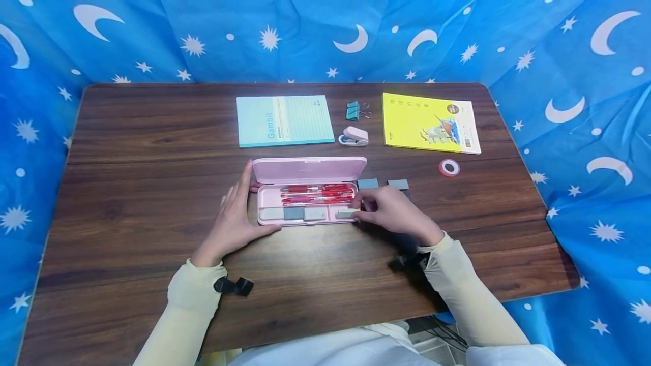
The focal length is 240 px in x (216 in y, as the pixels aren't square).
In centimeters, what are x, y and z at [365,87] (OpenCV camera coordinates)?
(11.4, -27.6, 63.5)

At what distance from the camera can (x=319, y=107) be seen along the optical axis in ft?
1.923

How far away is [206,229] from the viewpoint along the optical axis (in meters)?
0.441

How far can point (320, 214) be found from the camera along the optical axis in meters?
0.477

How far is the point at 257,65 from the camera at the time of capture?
551mm

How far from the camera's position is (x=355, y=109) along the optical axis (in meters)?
0.586

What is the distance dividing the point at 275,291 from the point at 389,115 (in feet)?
1.622

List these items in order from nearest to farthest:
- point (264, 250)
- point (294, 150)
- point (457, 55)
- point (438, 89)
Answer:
point (264, 250)
point (294, 150)
point (457, 55)
point (438, 89)

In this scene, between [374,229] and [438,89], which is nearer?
[374,229]

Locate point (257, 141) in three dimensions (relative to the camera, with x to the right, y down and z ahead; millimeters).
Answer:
(-140, -100, 530)

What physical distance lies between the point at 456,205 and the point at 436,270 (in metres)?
0.218

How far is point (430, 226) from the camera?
39.1cm

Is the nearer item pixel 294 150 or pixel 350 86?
pixel 294 150

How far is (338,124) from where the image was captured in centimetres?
58.0

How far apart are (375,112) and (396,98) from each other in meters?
0.079

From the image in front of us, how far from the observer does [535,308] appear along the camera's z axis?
0.581 metres

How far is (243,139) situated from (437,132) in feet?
1.502

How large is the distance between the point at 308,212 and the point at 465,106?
20.39 inches

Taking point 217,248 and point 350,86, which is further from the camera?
point 350,86

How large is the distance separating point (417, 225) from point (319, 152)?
0.265 m

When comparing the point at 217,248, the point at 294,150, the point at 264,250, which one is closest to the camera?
the point at 217,248

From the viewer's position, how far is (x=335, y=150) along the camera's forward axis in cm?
54.8

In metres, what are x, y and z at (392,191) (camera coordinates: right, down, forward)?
(0.120, 0.016, 0.414)
